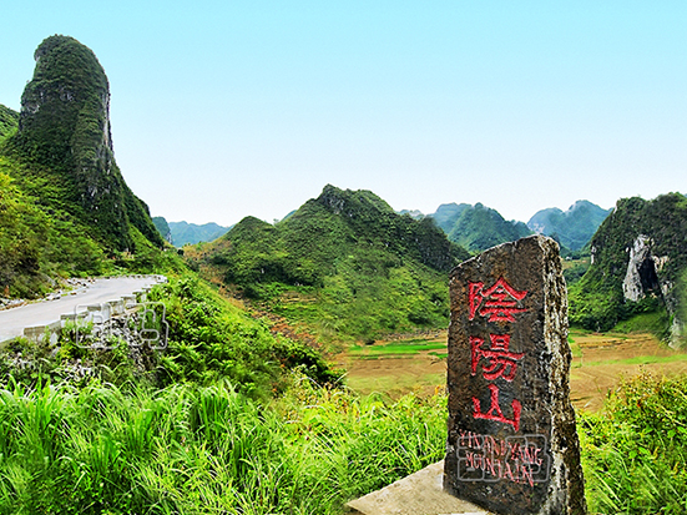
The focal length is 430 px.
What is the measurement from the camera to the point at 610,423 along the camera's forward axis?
3020 millimetres

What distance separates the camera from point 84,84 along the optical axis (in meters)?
27.9

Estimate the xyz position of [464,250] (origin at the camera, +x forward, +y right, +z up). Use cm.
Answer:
(4555, 1281, 78)

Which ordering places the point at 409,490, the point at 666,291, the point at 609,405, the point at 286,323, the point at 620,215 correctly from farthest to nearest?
1. the point at 620,215
2. the point at 666,291
3. the point at 286,323
4. the point at 609,405
5. the point at 409,490

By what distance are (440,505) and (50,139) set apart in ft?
98.2

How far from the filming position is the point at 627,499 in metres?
2.24

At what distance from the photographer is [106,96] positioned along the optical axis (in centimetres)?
3068

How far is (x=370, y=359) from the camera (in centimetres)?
1831

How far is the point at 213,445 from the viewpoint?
7.44 ft

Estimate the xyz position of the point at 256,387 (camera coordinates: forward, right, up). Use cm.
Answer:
(495, -99, -148)

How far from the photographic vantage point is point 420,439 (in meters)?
2.84

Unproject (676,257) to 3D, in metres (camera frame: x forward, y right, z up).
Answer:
(30.36, 23.67, -0.01)

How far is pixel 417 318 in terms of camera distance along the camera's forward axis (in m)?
27.5

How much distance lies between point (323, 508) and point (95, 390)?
1.40m

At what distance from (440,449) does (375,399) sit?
72 centimetres

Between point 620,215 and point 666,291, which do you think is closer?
point 666,291

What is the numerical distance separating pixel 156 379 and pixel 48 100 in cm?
2902

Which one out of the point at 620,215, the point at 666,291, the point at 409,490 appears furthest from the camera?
the point at 620,215

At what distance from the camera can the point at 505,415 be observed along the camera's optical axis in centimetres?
227

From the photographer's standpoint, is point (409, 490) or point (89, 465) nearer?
point (89, 465)

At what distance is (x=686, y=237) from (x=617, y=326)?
8.18 metres

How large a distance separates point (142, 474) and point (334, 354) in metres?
16.7
